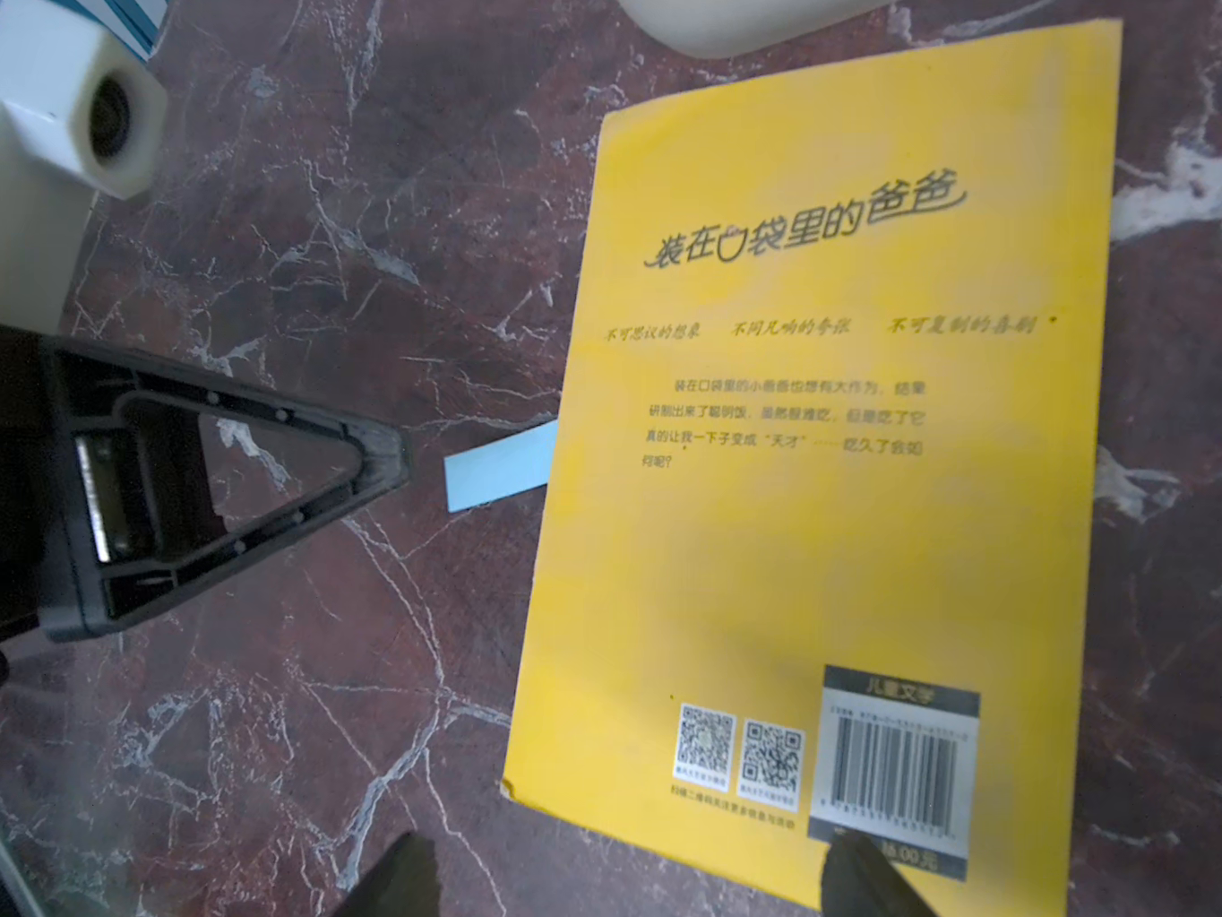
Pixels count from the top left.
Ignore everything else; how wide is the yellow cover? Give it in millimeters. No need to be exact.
roughly 140 mm
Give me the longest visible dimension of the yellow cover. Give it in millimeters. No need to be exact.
It comes to about 209 mm.
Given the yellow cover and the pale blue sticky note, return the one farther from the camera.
The pale blue sticky note.
